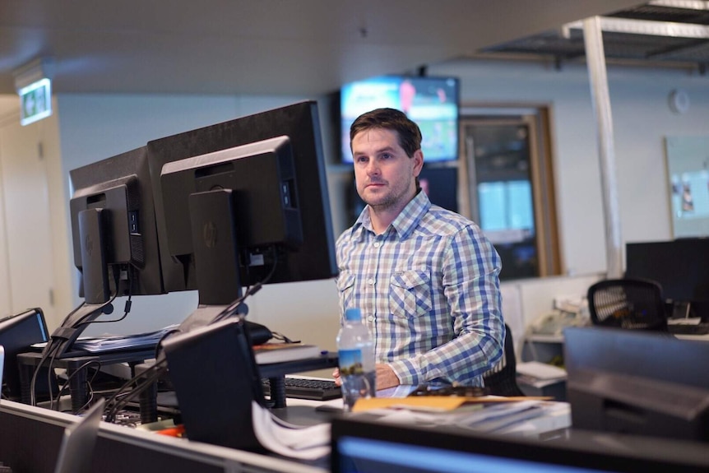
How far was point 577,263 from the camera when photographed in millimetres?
7062

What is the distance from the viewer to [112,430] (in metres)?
1.50

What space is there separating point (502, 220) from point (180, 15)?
3955 millimetres

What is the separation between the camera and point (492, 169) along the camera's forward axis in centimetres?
693

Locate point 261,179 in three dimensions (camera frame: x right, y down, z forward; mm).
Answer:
(-173, -106, 1564)

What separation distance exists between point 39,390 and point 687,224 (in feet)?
22.8

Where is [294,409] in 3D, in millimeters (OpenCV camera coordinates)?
(-126, 365, 1764)

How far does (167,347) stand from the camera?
1.40m

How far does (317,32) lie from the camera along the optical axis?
407cm

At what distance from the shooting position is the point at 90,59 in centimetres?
412

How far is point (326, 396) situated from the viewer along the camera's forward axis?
189cm

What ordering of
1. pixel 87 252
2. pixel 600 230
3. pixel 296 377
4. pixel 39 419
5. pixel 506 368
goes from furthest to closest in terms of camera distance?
pixel 600 230 → pixel 506 368 → pixel 296 377 → pixel 87 252 → pixel 39 419

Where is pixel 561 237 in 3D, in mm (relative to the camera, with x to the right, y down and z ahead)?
(1743, 7, 7031)

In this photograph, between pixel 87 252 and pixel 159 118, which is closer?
pixel 87 252

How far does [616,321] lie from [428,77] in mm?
2378

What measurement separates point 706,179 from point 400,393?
713cm

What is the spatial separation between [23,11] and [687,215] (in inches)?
252

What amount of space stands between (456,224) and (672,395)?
1249mm

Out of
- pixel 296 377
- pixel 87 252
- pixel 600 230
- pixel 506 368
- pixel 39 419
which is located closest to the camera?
pixel 39 419

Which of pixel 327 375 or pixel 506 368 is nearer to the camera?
pixel 506 368

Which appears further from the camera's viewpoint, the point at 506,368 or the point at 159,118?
the point at 159,118

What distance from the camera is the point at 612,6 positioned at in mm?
3896

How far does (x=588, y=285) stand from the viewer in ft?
18.2
